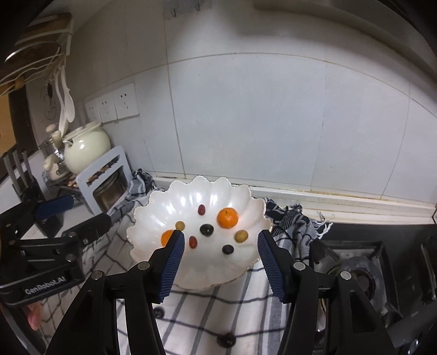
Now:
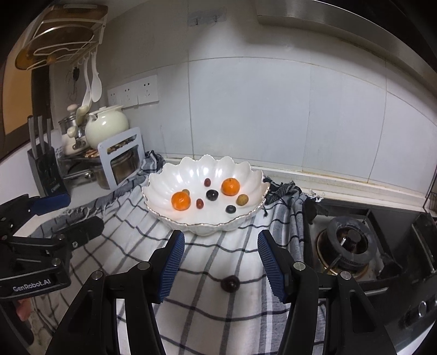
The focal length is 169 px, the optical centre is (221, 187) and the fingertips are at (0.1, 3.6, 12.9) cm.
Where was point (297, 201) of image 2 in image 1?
[304, 239]
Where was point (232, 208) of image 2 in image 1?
[229, 248]
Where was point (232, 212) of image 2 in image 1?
[230, 253]
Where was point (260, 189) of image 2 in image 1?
[262, 224]
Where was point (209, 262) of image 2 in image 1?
[204, 317]
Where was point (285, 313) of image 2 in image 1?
out of view
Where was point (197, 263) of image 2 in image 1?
[191, 316]
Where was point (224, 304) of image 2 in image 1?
out of view
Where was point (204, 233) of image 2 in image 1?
[198, 282]
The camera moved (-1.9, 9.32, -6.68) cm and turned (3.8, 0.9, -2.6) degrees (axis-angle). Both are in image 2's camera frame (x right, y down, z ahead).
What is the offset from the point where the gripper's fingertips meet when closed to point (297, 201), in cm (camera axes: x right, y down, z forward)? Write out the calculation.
Same point in image 1: (304, 239)
Lens distortion: too large to triangulate
Depth by eye ≈ 33.9 cm
Right of the camera ≈ 16.5 cm
Down from the camera ≈ 3.1 cm
Offset = (right, down, depth) - fingertips = (16.5, 3.1, 33.9) - (0.1, 3.6, 12.9) = (16.4, -0.5, 21.0) cm
Between the fingers? no
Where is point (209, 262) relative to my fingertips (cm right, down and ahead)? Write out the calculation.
Same point in image 1: (204, 317)
Lens distortion: too large to triangulate
Depth by eye ≈ 26.3 cm
Right of the camera ≈ -2.0 cm
Down from the camera ≈ 12.6 cm
Offset = (right, down, depth) - fingertips = (-2.0, 12.6, 26.3) - (0.1, 3.6, 12.9) = (-2.1, 9.0, 13.4) cm
Between the fingers? no
